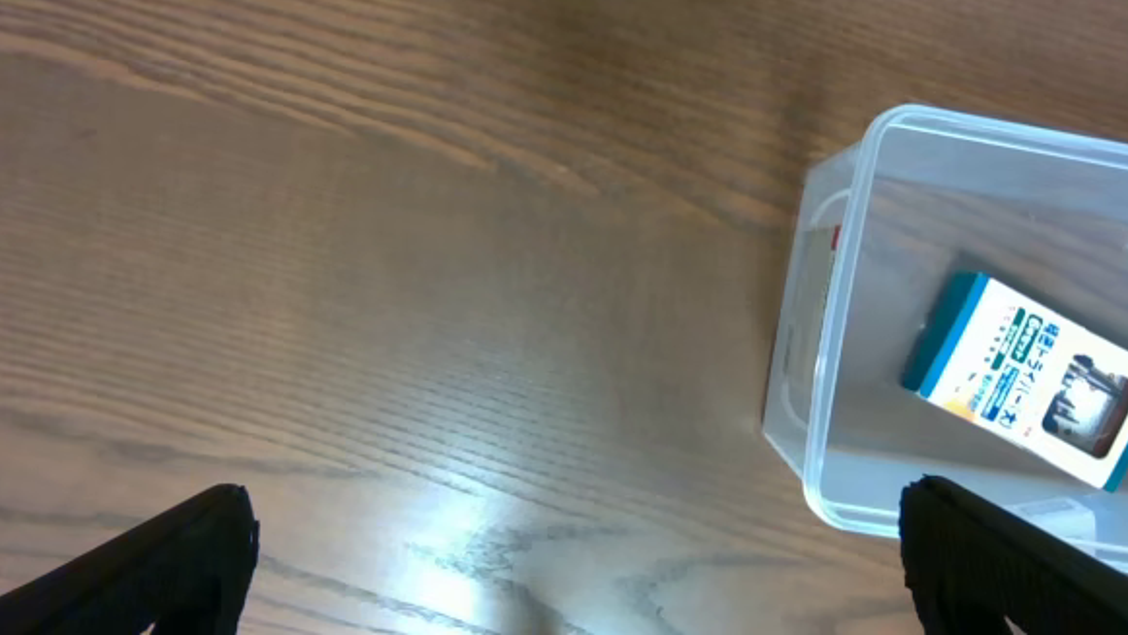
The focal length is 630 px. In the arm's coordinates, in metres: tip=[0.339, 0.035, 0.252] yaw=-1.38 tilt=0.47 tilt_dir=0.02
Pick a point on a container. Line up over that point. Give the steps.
Container: pixel (1074, 214)
Going straight down, the gripper lands at: (556, 345)
Offset right in the image ≈ 0.311 m
Offset up in the image ≈ 0.081 m
Image right, in the arm's axes = (cos(yaw), sin(yaw)) = (cos(-1.38), sin(-1.38)) = (0.190, -0.982)
Image up, in the arm's axes = (-sin(yaw), cos(yaw)) = (0.982, 0.190)
Move = offset right × image right + offset up × image up = 0.311 × (0.190, -0.982) + 0.081 × (0.982, 0.190) = (0.139, -0.290) m
Goal = tip + move = (0.339, 0.035) + (0.139, -0.290) = (0.478, -0.255) m
Length of the move = √(0.139² + (-0.290)²) = 0.322 m
Lined up before moving (within 0.02 m)? 0.322 ≥ 0.02, so no
